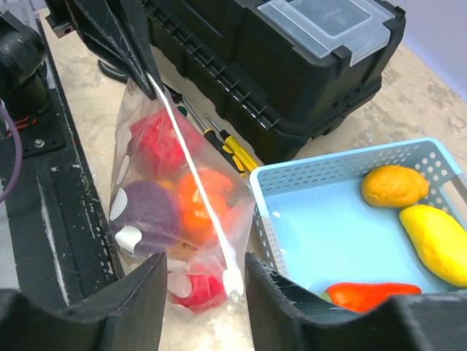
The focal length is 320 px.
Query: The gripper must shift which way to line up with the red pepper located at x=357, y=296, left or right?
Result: right
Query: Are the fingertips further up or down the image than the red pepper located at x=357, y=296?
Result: up
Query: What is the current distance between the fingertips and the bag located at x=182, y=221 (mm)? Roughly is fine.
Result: 97
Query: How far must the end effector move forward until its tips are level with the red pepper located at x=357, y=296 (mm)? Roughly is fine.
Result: 104
